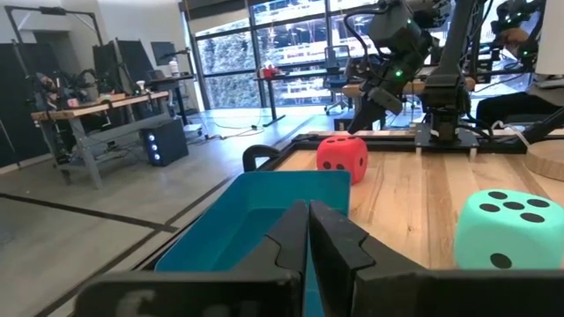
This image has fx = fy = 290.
[request] How far in the gripper's pointing direction does the turquoise die at pixel (509, 227) lie beyond the fingertips (mm)?
[reply] Roughly 126mm.
[request] Give the up/down error between the gripper's forward axis and the turquoise die at pixel (509, 227), measured in the wrist camera view. (in mm)
[reply] Down 90mm.
[request] What side-to-side motion aligns the claw with the turquoise die at pixel (509, 227) (mm)?
[reply] Right 196mm.
[request] Distance between end-effector fingertips and the red die at pixel (341, 150) (mm)?
[reply] Roughly 440mm.
